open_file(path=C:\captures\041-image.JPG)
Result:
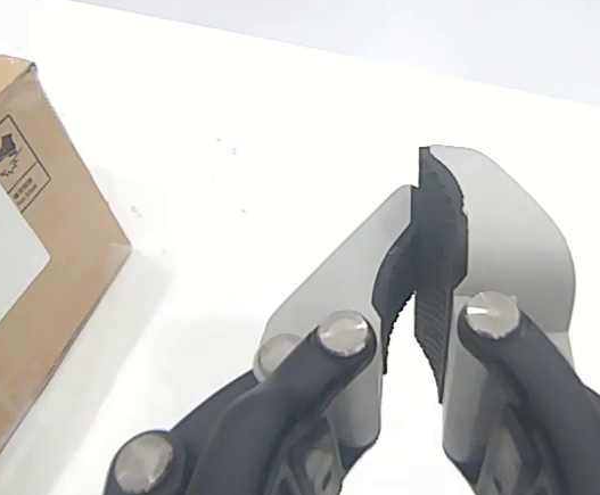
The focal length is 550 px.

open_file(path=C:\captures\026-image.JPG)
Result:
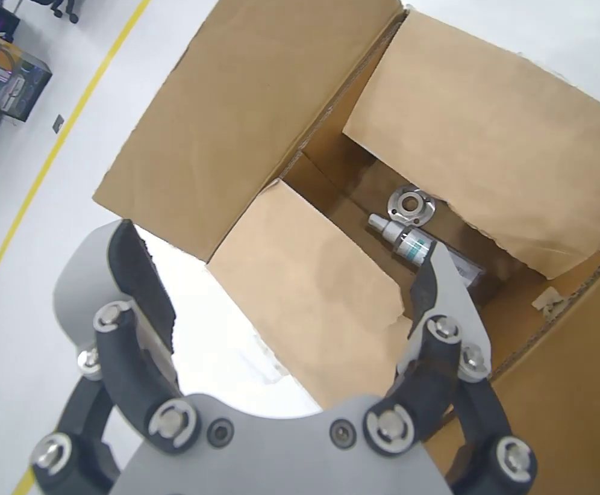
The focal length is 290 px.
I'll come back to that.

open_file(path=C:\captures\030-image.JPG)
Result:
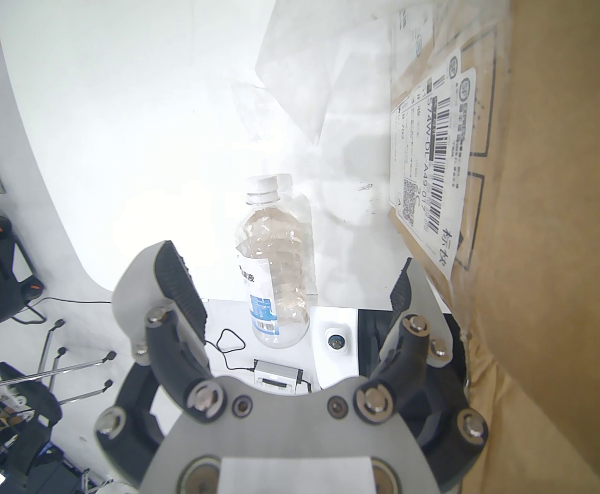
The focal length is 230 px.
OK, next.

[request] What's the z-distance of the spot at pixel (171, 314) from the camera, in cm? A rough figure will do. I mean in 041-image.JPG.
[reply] 41 cm.
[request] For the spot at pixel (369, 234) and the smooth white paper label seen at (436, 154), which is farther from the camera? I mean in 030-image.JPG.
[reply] The spot at pixel (369, 234).
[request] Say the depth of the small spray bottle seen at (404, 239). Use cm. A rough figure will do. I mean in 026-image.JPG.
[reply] 35 cm.
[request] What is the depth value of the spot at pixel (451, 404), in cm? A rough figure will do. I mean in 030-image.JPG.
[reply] 7 cm.
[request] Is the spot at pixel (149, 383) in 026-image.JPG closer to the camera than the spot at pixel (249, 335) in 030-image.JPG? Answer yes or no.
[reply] Yes.
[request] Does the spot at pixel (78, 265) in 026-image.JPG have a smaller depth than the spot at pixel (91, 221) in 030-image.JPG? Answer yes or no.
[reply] Yes.
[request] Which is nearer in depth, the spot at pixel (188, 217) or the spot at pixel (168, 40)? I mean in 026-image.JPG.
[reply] The spot at pixel (188, 217).
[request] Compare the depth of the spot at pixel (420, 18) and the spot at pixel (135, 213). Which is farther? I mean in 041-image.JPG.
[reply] The spot at pixel (420, 18).
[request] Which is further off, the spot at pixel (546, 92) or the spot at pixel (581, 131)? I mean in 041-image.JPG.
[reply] The spot at pixel (546, 92).
